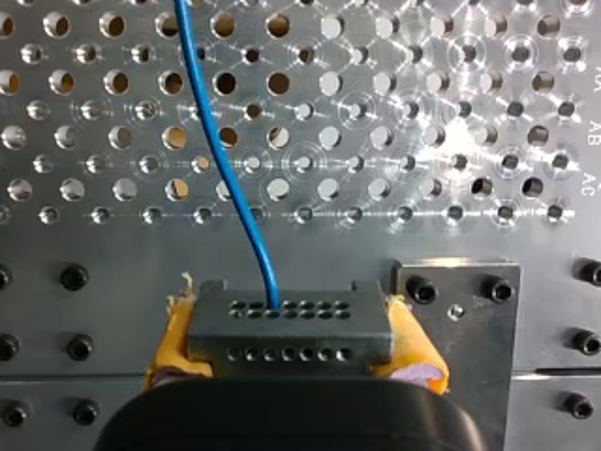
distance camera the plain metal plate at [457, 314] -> 9.3 in.
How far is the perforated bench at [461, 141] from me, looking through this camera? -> 8.8 in.
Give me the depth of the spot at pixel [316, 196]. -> 8.8 in.
